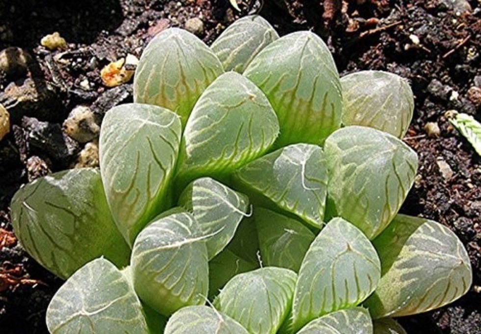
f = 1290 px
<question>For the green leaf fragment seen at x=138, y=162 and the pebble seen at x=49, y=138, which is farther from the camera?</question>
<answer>pebble</answer>
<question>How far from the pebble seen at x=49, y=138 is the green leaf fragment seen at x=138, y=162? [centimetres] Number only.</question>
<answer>4.9</answer>
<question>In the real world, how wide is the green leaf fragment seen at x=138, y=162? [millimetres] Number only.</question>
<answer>11</answer>
